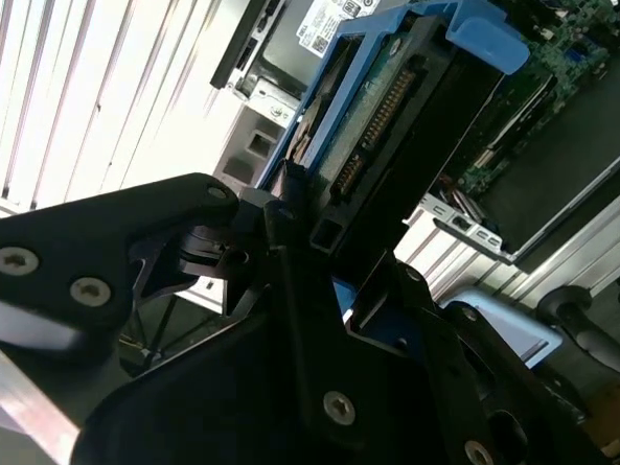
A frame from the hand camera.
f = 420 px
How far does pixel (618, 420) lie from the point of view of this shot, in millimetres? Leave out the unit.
1904
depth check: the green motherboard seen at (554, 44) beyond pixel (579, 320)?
no
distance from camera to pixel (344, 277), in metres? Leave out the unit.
0.127
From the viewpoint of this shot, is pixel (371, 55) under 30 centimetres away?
yes
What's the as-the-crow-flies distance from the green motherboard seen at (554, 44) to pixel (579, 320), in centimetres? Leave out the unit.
41.5
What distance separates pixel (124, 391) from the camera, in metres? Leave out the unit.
0.060
